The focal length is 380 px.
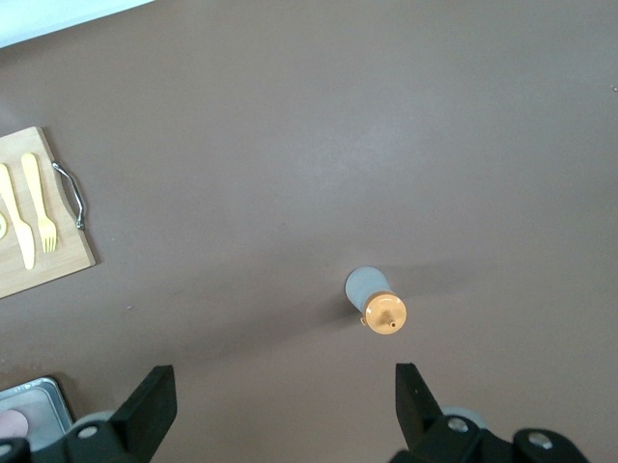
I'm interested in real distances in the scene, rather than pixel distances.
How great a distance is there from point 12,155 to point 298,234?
0.478m

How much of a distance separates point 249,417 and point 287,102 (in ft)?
1.776

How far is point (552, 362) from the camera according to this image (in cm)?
65.1

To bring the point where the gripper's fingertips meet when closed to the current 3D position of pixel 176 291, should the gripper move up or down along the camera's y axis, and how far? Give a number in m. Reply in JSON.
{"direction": "down", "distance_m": 0.040}

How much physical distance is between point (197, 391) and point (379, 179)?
1.567ft

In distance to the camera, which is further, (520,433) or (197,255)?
(197,255)

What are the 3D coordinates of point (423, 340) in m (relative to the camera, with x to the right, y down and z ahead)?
(0.194, 0.187, 0.644)

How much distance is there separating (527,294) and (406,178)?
29.3cm

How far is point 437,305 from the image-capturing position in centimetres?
63.9

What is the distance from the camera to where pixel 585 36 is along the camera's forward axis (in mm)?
604

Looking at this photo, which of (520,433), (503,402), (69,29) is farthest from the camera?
(503,402)

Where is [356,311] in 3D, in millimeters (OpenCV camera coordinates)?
(77, 133, 638)

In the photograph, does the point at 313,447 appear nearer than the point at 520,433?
No

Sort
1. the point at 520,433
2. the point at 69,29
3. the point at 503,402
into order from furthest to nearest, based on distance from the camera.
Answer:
1. the point at 503,402
2. the point at 69,29
3. the point at 520,433

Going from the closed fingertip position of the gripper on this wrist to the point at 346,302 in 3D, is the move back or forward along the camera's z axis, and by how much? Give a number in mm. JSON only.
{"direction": "forward", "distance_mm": 472}

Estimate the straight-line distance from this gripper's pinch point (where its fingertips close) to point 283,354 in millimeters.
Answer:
502

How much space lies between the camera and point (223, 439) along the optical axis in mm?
653

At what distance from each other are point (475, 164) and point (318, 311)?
36.1 cm

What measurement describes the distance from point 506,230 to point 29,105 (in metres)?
0.814

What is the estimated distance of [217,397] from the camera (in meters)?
0.646

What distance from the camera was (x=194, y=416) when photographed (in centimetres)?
64.8

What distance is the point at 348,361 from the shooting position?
645 millimetres

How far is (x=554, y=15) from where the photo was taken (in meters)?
0.601

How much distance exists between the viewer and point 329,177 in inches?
24.33

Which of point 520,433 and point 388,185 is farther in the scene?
point 388,185

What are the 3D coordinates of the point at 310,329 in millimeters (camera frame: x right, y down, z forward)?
(-2, 165, 639)

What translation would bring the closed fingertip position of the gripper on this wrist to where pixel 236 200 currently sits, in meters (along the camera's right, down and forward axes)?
(-0.114, -0.114, 0.455)
